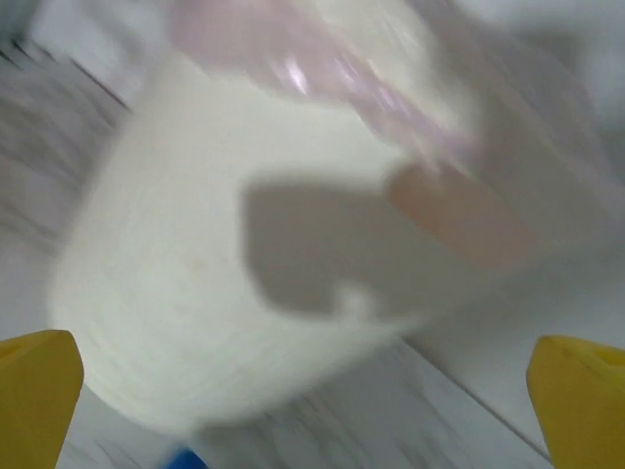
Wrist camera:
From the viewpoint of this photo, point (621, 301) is 554 mm away.
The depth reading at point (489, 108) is 148 mm.
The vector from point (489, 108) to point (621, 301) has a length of 529 mm.
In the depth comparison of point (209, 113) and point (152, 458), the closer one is point (209, 113).
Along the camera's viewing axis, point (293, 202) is 185 mm out.
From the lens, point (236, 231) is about 201 mm away.
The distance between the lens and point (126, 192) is 235 mm.
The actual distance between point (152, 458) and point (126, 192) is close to 184 mm.
